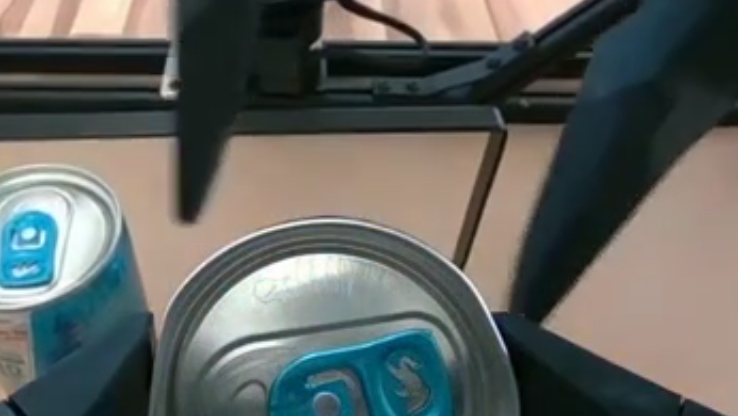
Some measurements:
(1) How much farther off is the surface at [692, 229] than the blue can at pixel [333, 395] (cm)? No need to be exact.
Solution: 35 centimetres.
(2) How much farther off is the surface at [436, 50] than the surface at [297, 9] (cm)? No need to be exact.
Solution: 9 centimetres.
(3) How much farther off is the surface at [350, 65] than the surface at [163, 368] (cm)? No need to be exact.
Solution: 41 centimetres.
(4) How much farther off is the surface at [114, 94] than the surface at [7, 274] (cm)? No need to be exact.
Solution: 30 centimetres.
